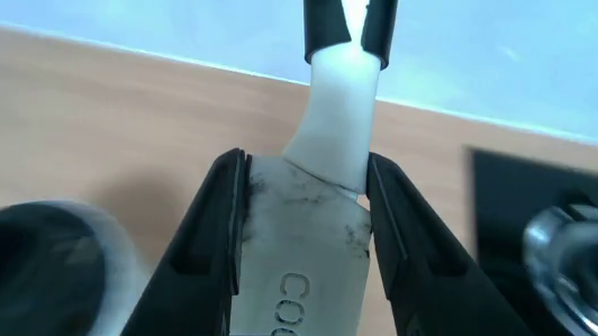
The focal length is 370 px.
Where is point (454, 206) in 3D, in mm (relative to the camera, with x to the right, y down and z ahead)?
(242, 60, 588)

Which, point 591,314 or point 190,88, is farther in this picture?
point 190,88

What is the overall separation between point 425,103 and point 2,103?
776mm

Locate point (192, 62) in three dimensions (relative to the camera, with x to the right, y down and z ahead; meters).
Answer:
(-0.208, -0.205, 0.704)

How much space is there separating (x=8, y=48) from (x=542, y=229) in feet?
3.37

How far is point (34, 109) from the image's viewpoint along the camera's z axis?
644 mm

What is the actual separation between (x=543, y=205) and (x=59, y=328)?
658mm

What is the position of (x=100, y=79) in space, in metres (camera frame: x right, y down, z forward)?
(-0.388, -0.174, 0.695)

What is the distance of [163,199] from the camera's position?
0.55m

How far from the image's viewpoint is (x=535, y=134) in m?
0.68

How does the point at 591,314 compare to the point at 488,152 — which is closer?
the point at 591,314

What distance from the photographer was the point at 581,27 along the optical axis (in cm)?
52.0

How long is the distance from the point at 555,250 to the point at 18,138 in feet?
2.83

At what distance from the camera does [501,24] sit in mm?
536

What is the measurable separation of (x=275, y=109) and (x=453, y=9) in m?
0.31

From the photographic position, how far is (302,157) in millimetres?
136

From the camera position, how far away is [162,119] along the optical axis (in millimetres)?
652

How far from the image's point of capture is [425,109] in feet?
2.20

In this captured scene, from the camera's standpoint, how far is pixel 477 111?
0.66m

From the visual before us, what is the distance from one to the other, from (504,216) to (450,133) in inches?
6.91
